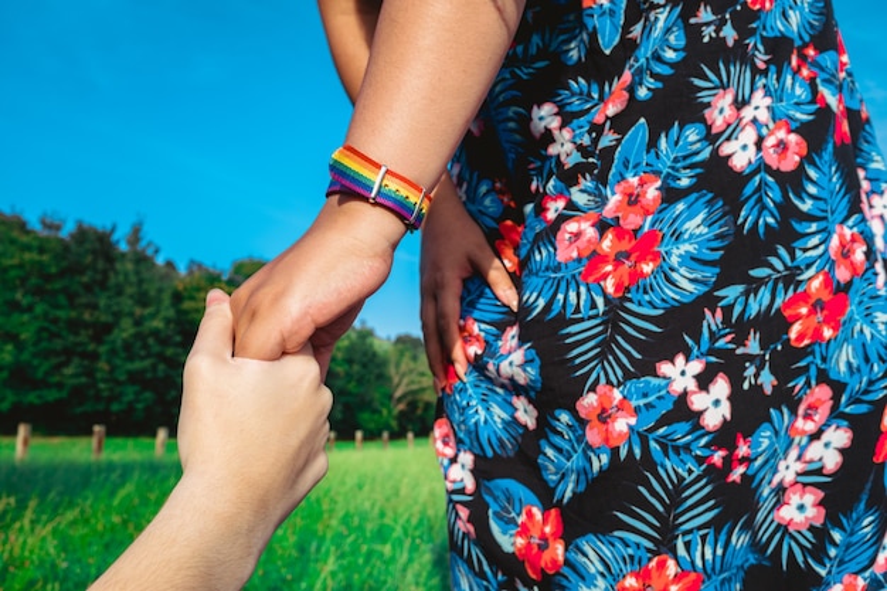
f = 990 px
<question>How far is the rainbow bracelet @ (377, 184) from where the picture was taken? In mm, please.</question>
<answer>569 millimeters.</answer>
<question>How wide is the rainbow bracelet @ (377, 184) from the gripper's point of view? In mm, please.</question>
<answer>22 millimeters.</answer>
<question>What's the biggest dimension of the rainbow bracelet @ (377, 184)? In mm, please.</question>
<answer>63 millimeters.</answer>
